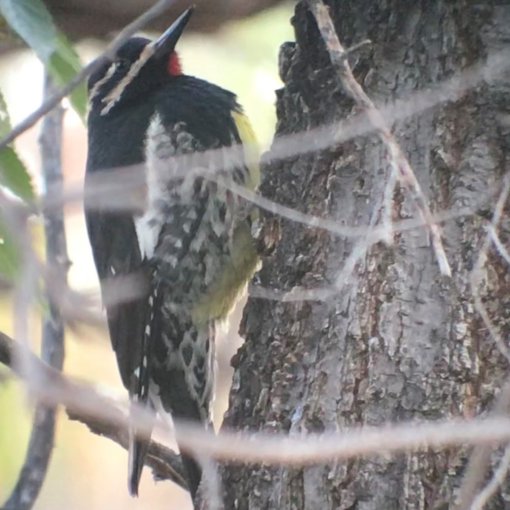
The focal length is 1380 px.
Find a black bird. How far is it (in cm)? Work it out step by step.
Position in the image: (170, 226)
Opposite edges: (163, 33), (191, 494)
Apparent span = sqrt((191 - 163)**2 + (494 - 33)**2) = 462 px
True span ~ 18.0 cm
Distance from the camera = focal length * true span / apparent span = 1380 * 18.0 / 462 = 53.8 cm
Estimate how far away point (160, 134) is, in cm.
53.8
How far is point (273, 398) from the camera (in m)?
0.44
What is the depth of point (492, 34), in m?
0.44
